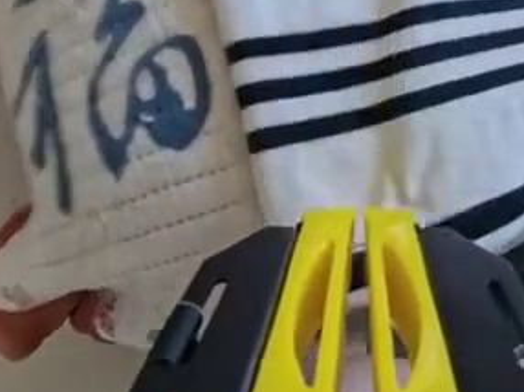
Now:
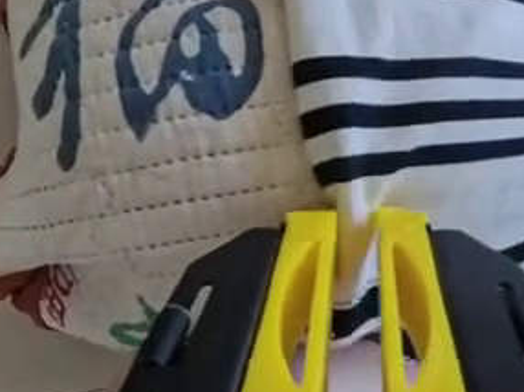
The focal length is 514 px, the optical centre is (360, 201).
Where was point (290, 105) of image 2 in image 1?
[238, 126]
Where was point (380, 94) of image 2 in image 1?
[323, 100]
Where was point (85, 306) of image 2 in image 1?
[127, 319]
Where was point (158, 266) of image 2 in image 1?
[157, 283]
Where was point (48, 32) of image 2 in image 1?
[31, 94]
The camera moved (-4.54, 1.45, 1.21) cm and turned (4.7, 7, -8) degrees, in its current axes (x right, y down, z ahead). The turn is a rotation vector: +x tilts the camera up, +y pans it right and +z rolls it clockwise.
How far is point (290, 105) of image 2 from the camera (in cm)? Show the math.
In image 1: (238, 126)
Lens distortion: small
Without the rotation = (238, 126) rotated by (-4.7, -7, 8) degrees = (180, 146)
Disparity in x = 180 − 290 = -110 px
Pixels from centre = 180 − 360 = -180 px
Depth = (focal length × move right − pixels from centre × move ahead) / disparity = (514 × (-4.54) − (-180) × 1.21) / (-110) = (-2333.56 − (-217.8)) / (-110) = -2115.76 / (-110) = 19.2 cm
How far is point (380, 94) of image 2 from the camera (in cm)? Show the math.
In image 1: (323, 100)
Lens distortion: small
Without the rotation = (323, 100) rotated by (-4.7, -7, 8) degrees = (272, 133)
Disparity in x = 272 − 380 = -108 px
Pixels from centre = 272 − 360 = -88 px
Depth = (focal length × move right − pixels from centre × move ahead) / disparity = (514 × (-4.54) − (-88) × 1.21) / (-108) = (-2333.56 − (-106.48)) / (-108) = -2227.08 / (-108) = 20.6 cm
